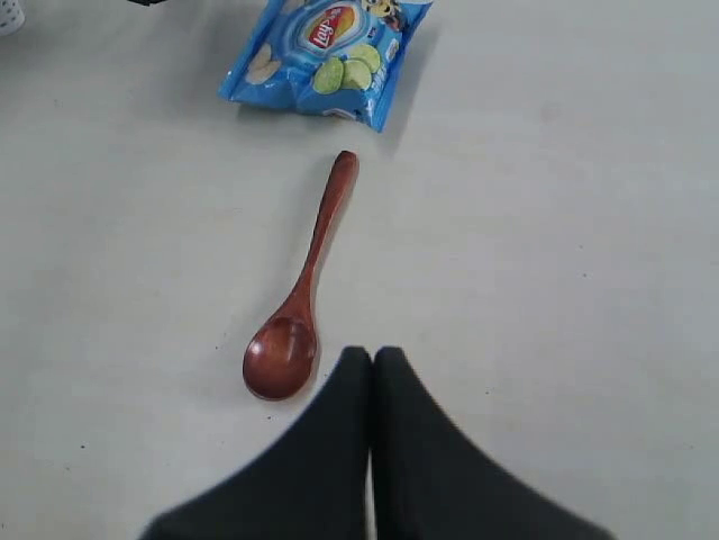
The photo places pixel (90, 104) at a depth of 42 cm.
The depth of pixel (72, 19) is 46 cm.
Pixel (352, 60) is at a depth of 38 cm.
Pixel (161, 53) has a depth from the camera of 45 cm.
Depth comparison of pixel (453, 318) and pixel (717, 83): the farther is pixel (717, 83).
